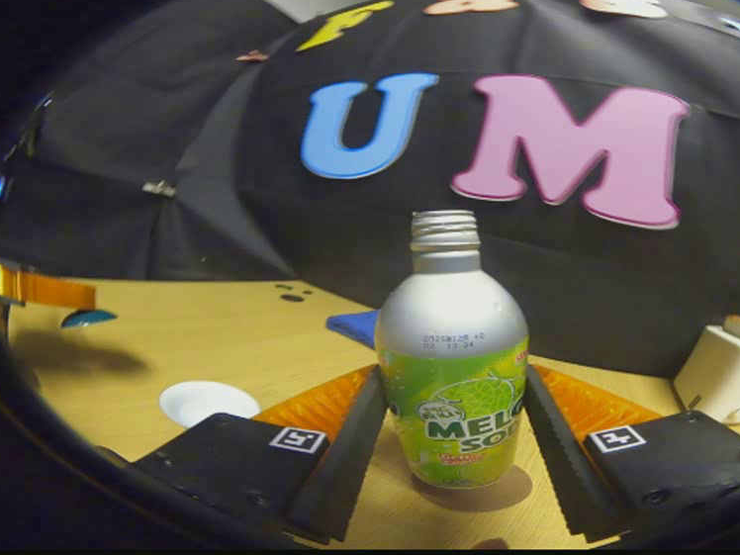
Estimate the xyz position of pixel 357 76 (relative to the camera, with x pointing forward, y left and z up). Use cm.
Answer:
(51.9, 7.2, 50.2)

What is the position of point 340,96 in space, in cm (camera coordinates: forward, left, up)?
(55.1, 10.2, 45.3)

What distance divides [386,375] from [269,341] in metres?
0.330

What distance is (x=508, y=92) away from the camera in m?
0.376

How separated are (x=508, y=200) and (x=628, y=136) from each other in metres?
0.256

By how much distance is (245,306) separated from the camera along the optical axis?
20.72 inches

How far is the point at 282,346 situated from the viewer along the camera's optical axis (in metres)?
0.401

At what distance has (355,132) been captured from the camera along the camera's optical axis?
56.0cm

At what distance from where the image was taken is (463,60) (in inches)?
15.82

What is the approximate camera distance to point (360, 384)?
130 millimetres

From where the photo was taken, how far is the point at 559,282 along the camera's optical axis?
0.412 meters

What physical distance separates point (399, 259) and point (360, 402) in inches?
19.09

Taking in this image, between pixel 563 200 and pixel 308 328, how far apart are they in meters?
0.474

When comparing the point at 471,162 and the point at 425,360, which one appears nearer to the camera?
the point at 425,360

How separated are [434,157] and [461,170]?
0.059m

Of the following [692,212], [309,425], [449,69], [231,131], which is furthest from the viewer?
[231,131]

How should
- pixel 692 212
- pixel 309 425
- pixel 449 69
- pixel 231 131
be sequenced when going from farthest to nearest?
1. pixel 231 131
2. pixel 449 69
3. pixel 692 212
4. pixel 309 425

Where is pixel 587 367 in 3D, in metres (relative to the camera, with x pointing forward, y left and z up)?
(0.407, -0.374, -0.193)

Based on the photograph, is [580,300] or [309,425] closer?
[309,425]

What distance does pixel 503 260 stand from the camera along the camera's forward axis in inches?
18.24

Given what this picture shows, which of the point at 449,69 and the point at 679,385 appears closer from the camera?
the point at 679,385

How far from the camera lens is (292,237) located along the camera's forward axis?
0.734m

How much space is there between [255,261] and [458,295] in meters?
0.747
